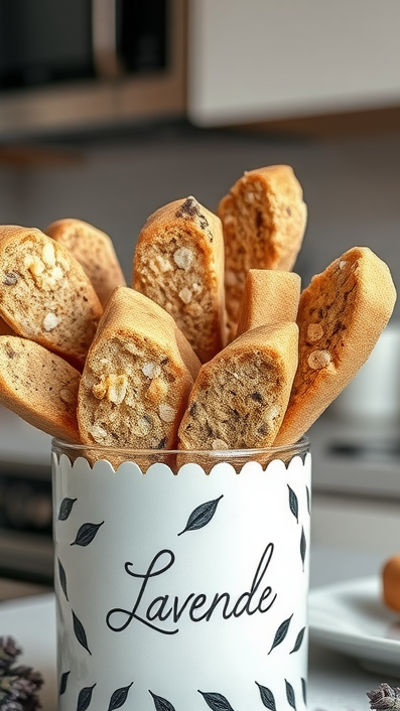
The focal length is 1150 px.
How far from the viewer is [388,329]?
2.18 m

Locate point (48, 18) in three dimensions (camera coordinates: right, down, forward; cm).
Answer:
(-31, -70, 240)

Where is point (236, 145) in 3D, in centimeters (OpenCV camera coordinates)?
(8, -47, 259)

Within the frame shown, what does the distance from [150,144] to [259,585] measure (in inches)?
89.5

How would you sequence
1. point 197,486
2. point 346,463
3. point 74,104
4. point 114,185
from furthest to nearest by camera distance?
1. point 114,185
2. point 74,104
3. point 346,463
4. point 197,486

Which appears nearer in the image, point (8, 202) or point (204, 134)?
point (204, 134)

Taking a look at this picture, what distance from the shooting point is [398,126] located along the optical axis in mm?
2294

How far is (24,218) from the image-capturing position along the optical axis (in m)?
3.15

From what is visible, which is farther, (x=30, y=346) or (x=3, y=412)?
(x=3, y=412)

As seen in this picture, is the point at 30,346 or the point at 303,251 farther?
the point at 303,251

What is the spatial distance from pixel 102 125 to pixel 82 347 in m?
1.80

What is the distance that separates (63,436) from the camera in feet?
1.91

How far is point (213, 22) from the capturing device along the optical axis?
2.10 metres

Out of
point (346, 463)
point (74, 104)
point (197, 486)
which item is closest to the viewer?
point (197, 486)

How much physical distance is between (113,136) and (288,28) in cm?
72

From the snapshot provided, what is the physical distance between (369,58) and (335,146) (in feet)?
1.78

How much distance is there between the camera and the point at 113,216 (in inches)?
113

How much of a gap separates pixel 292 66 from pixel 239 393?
157 centimetres

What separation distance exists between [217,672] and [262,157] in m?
2.09

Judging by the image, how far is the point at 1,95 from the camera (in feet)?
8.16

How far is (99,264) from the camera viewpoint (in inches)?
25.2

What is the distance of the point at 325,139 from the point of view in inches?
96.4

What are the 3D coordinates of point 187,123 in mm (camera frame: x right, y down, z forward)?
(-24, -465, 2318)
